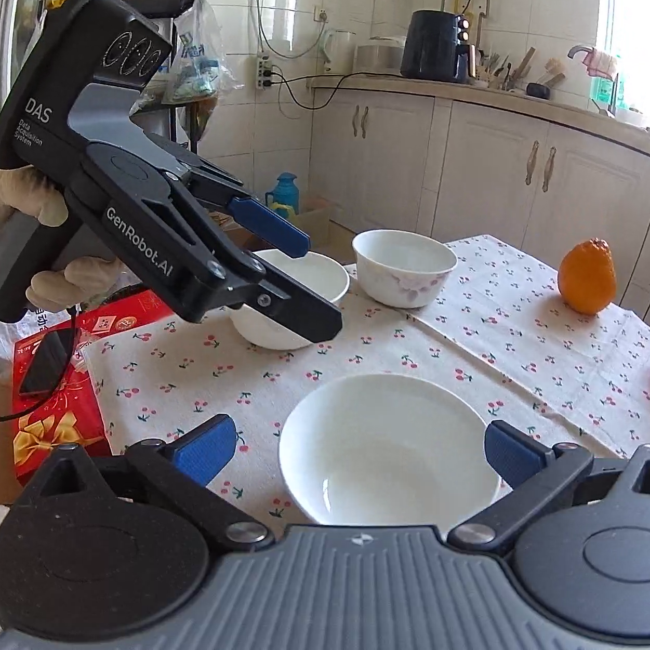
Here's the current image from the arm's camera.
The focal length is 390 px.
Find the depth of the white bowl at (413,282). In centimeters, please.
Around 35.7 centimeters.
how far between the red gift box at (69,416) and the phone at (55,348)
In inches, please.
Around 6.9 inches.
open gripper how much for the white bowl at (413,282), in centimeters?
Around 8.8 centimeters.
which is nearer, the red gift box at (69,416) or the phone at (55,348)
The red gift box.
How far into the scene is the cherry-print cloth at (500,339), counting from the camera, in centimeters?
Around 37.5 centimeters.
